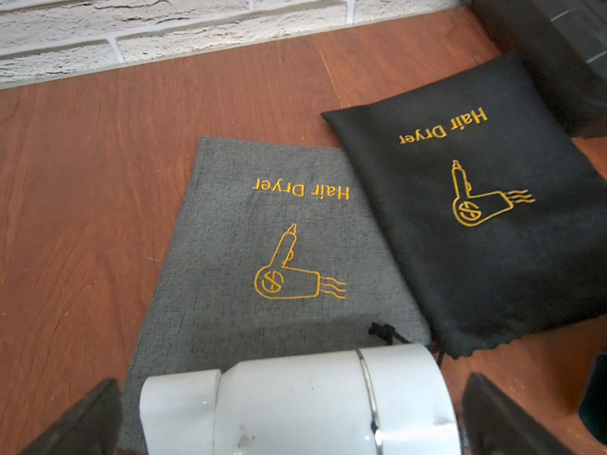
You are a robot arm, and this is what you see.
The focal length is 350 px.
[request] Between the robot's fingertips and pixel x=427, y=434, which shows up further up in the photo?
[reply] the robot's fingertips
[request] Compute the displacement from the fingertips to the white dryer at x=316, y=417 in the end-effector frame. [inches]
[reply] 0.4 right; 3.2 down; 1.6 forward
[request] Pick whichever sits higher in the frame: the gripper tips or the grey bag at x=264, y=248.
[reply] the grey bag at x=264, y=248
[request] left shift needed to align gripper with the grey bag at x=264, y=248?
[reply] yes
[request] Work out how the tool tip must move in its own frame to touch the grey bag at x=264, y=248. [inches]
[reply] 1.0 left; 3.3 down; 7.0 forward
